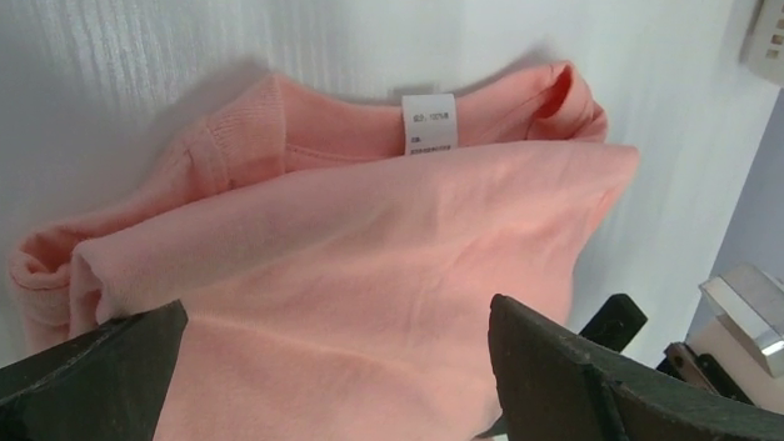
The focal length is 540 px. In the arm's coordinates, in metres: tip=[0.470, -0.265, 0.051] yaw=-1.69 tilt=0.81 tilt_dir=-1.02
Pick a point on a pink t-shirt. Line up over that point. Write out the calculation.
Pink t-shirt: at (335, 249)
Where the gripper would land: (300, 282)
Offset right in the image ≈ 0.011 m
Offset up in the image ≈ 0.009 m
Image right, in the arm's axes = (cos(yaw), sin(yaw)) = (cos(-1.69), sin(-1.69)) = (-0.119, -0.993)
Image up, in the arm's axes = (-sin(yaw), cos(yaw)) = (0.993, -0.119)
Move = offset right × image right + offset up × image up = 0.011 × (-0.119, -0.993) + 0.009 × (0.993, -0.119) = (0.008, -0.012) m
New position = tip + move = (0.470, -0.265) + (0.008, -0.012) = (0.478, -0.277) m
Distance to move = √(0.008² + (-0.012)²) = 0.014 m
Lined up already (within 0.02 m)? 0.014 < 0.02, so yes
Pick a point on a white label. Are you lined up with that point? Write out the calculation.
White label: at (430, 130)
Where the gripper would land: (300, 282)
Offset right in the image ≈ 0.066 m
Offset up in the image ≈ 0.034 m
Image right, in the arm's axes = (cos(yaw), sin(yaw)) = (cos(-1.69), sin(-1.69)) = (-0.119, -0.993)
Image up, in the arm's axes = (-sin(yaw), cos(yaw)) = (0.993, -0.119)
Move = offset right × image right + offset up × image up = 0.066 × (-0.119, -0.993) + 0.034 × (0.993, -0.119) = (0.026, -0.070) m
New position = tip + move = (0.470, -0.265) + (0.026, -0.070) = (0.496, -0.335) m
Distance to move = √(0.026² + (-0.070)²) = 0.075 m
Lined up (within 0.02 m)? 0.075 ≥ 0.02, so no
